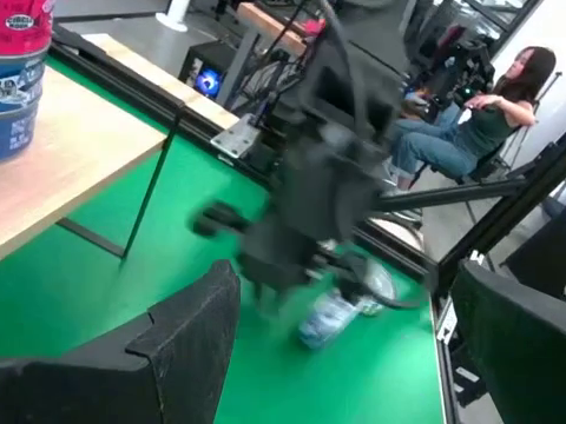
Is it the spot at pixel <67, 310> or the spot at pixel <214, 98> that's closer to the camera?
the spot at pixel <67, 310>

From this vantage point, how far off is the spot at pixel <413, 403>?
43.1 cm

When you look at this picture and think about how far things are from the camera, which would you say is nearer, the spot at pixel <181, 370> or the spot at pixel <294, 220>?
the spot at pixel <181, 370>

How far is the spot at pixel <214, 98> located from the spot at pixel <294, 220>?
199.9 cm

What's the depth to the spot at pixel <67, 368>?
4.3 cm

At what distance from the camera does the spot at pixel <61, 146> appear?
24.9 cm

